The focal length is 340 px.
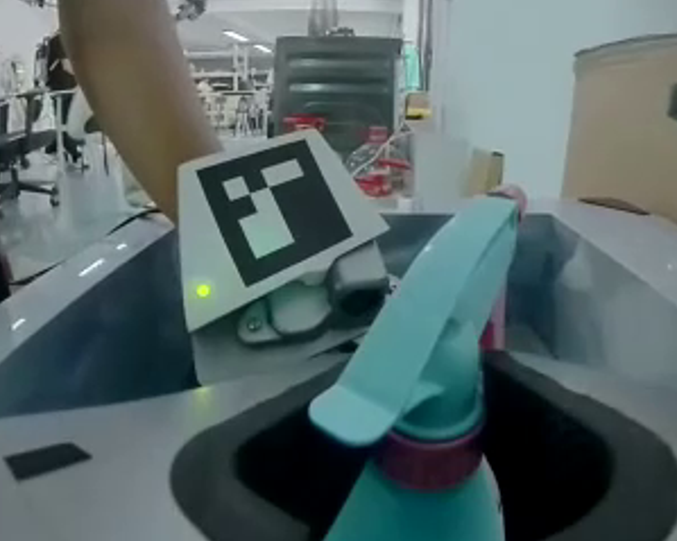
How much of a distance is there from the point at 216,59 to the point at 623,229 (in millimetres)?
6334

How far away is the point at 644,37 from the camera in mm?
250

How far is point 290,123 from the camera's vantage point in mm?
1171

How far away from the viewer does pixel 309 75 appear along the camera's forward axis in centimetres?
123.5

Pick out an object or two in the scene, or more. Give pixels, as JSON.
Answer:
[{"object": "pink collar", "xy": [431, 460]}]

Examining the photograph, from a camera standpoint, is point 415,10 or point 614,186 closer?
point 614,186

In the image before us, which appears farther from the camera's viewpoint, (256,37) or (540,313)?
(256,37)

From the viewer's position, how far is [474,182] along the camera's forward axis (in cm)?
101.2

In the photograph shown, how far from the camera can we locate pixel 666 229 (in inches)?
9.18

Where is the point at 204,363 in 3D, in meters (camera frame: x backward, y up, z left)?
(-0.160, -0.043, 0.060)

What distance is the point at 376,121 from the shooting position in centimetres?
127.5

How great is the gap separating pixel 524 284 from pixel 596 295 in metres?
0.10

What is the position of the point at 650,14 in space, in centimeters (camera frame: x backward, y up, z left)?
(-22.9, 30.9, -38.2)

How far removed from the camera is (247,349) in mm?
166

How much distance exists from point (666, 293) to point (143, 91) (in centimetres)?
39.7

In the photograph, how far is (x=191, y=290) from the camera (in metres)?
0.15

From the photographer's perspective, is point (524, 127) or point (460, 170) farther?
point (460, 170)

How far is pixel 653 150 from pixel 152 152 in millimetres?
518
